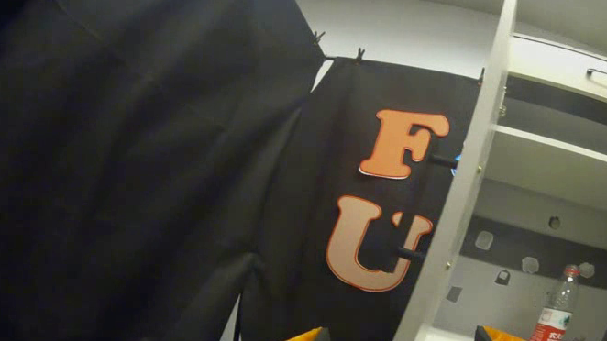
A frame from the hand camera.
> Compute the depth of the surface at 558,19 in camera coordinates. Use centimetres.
102.6
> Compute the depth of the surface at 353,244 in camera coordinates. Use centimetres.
94.0
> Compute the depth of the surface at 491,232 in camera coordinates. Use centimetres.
60.2
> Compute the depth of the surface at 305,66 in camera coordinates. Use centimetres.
118.8
